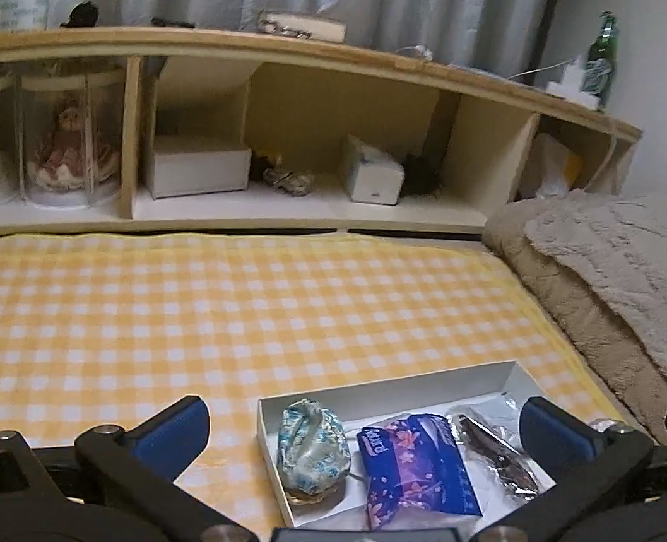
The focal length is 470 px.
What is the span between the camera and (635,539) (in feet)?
0.158

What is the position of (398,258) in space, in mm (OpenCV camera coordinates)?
(105, -20, 757)

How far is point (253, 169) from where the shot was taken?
33.87 inches

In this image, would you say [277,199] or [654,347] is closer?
[654,347]

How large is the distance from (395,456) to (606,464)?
1.073 ft

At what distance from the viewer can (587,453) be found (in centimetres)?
8.8

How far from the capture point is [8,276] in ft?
1.720

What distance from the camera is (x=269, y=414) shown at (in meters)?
0.428

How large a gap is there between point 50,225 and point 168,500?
69.7 centimetres

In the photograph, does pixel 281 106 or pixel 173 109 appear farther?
pixel 281 106

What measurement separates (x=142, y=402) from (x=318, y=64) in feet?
1.647

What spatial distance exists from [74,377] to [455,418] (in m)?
0.414

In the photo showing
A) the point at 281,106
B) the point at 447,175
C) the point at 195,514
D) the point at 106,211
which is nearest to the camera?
the point at 195,514

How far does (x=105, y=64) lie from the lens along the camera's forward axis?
0.595 metres

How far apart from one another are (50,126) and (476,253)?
77.9 centimetres

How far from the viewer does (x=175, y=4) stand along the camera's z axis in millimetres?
772

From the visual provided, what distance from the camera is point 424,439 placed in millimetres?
390

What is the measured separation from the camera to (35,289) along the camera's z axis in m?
0.520

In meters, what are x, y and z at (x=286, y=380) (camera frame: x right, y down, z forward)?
(-0.053, 0.119, 0.506)

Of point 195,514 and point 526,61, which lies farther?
point 526,61

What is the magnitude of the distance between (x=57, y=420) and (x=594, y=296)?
2.341 feet

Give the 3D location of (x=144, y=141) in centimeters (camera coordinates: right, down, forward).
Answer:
(-31.8, -21.8, 72.8)

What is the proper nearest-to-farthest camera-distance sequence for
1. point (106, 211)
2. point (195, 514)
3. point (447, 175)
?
point (195, 514)
point (106, 211)
point (447, 175)
